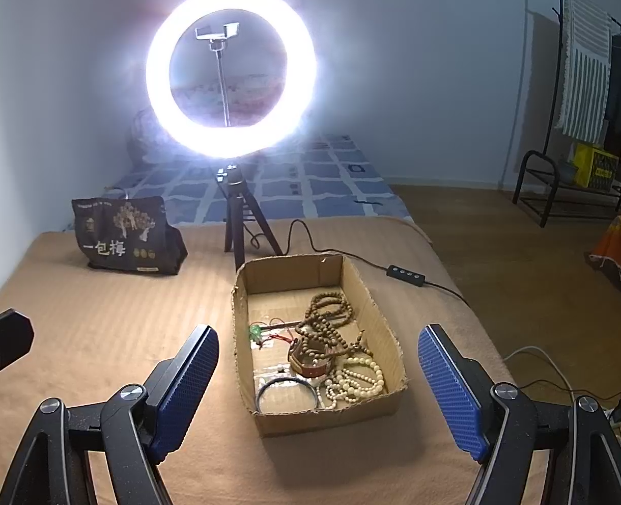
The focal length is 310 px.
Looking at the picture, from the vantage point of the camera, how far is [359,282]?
0.436 metres

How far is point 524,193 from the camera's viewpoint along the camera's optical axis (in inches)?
69.57

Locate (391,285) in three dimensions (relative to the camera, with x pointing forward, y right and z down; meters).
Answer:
(0.521, 0.137, 0.056)

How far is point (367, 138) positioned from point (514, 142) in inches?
41.06

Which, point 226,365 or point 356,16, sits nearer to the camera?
point 226,365

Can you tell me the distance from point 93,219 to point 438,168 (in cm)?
183.9

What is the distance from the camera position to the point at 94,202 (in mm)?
484

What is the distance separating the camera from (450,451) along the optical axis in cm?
26.9

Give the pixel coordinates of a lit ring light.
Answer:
[231,69]

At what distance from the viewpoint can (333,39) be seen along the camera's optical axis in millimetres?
1356

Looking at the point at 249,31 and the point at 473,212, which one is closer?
the point at 249,31

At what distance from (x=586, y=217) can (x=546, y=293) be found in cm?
116.6

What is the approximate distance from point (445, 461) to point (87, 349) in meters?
0.498

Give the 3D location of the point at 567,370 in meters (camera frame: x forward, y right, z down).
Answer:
(0.655, 0.770, 0.364)

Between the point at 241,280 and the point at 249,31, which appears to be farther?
the point at 241,280

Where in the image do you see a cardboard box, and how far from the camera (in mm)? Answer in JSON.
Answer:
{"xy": [274, 281], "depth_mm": 487}

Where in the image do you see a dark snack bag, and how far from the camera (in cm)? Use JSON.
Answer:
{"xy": [126, 237], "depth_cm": 51.1}

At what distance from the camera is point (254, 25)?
1.107 feet

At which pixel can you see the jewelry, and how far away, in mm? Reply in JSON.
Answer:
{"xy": [325, 344], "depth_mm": 386}

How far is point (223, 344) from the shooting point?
40.6cm

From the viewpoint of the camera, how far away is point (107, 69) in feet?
2.722
